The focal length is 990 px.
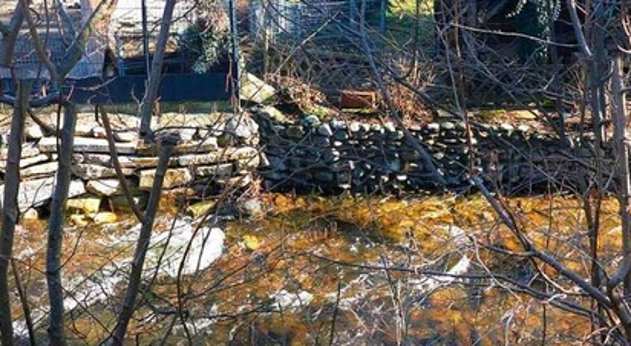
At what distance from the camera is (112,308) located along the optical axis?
3650 millimetres

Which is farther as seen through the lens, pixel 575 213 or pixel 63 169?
pixel 575 213

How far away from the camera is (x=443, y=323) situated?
670 cm

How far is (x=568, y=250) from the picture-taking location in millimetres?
4879

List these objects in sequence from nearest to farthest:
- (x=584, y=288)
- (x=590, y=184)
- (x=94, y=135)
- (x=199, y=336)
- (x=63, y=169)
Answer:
(x=63, y=169), (x=584, y=288), (x=590, y=184), (x=199, y=336), (x=94, y=135)

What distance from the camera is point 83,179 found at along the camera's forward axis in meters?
9.44

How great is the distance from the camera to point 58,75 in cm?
235

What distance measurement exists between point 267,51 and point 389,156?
1.74 m

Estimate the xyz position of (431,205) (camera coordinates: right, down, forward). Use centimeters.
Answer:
(111, 31, 949)

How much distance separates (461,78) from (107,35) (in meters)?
7.33

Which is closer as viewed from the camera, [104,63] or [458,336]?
[458,336]

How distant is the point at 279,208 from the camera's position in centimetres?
925

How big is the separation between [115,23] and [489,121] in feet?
13.7

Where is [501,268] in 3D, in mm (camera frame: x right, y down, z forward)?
(1026, 528, 5491)

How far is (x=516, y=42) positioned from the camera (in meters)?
8.54

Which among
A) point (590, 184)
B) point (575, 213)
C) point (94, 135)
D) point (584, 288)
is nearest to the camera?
point (584, 288)

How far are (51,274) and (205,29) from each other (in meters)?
8.27

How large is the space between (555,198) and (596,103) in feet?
6.09

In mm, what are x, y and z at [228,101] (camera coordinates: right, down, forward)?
(-897, -738, 10221)

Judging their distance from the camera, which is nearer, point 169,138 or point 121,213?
point 169,138

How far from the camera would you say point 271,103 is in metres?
10.5

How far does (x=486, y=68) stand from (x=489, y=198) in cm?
73

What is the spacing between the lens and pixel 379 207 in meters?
9.52
